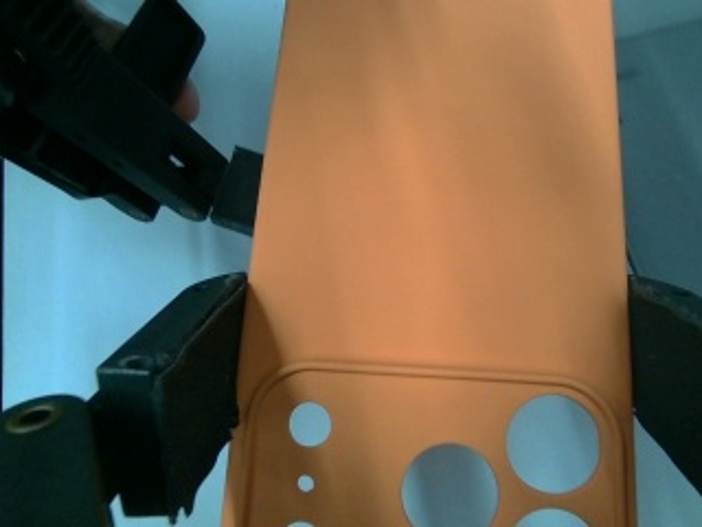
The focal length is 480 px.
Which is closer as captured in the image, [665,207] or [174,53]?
[174,53]

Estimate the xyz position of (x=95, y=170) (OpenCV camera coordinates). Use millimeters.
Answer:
(-64, -24, 125)

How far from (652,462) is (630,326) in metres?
0.104

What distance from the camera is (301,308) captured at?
0.084 m

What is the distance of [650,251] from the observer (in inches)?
6.68

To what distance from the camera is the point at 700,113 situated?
0.184 meters

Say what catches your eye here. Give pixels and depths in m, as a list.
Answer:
- case (435, 165): 0.087 m

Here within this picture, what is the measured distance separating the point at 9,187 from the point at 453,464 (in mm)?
211

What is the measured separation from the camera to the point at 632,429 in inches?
2.91

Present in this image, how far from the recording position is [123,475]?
2.43 inches

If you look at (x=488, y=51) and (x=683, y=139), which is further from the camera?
(x=683, y=139)

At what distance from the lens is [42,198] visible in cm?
20.8

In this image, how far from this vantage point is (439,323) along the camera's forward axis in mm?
80

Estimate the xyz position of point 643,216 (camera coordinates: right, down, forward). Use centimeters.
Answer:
(11.2, -1.8, 17.4)

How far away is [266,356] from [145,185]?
0.062 m

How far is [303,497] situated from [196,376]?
0.090 ft

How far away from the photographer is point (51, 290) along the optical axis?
0.194 metres

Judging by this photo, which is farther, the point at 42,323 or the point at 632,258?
the point at 42,323
